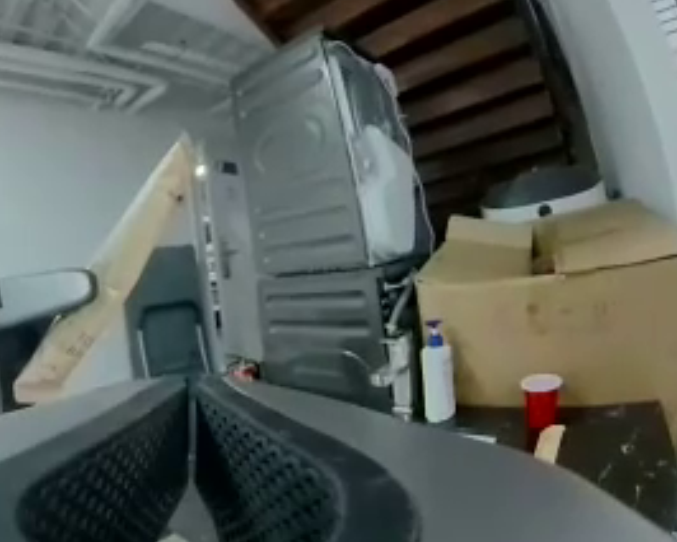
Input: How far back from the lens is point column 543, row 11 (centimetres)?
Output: 198.3 cm
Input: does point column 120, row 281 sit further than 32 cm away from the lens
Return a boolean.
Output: False
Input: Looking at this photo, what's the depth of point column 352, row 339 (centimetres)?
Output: 131.8 cm
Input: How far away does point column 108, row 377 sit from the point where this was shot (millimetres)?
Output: 2115 mm
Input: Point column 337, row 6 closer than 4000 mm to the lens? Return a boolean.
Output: True
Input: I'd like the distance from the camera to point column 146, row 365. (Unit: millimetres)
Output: 2257 mm
